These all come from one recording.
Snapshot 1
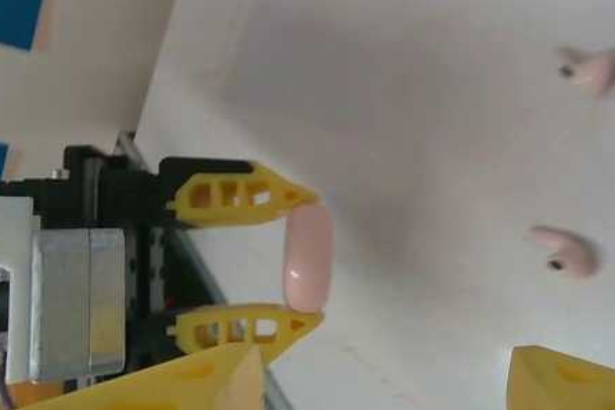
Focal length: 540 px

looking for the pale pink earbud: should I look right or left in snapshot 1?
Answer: right
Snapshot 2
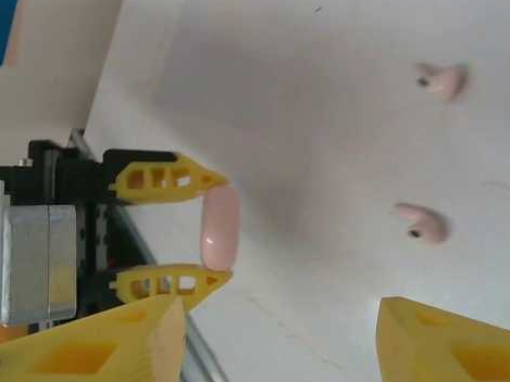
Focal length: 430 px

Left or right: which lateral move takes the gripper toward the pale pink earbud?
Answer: right
